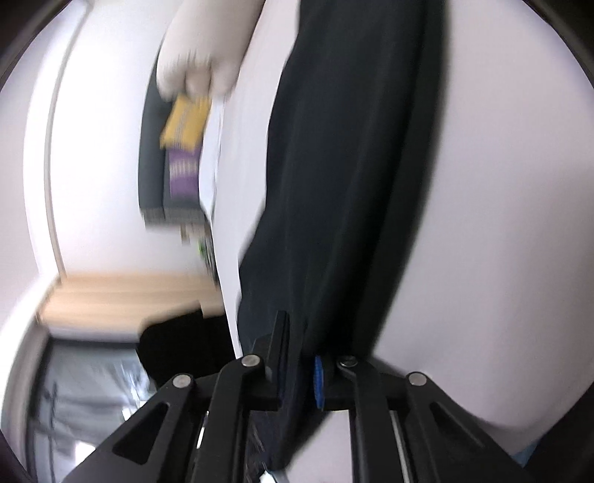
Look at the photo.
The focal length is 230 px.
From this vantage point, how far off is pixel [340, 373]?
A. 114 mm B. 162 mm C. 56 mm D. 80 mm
D
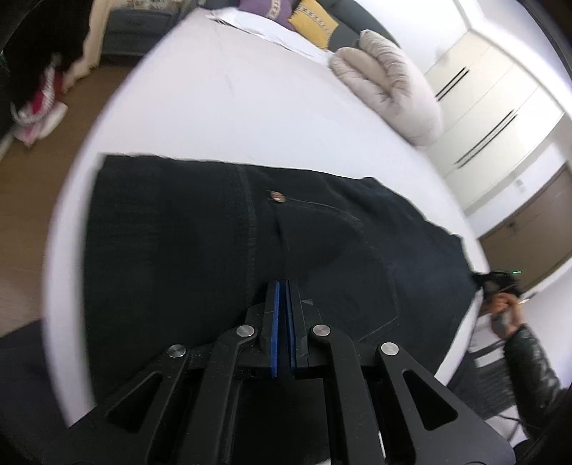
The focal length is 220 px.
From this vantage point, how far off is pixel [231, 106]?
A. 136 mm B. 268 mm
B
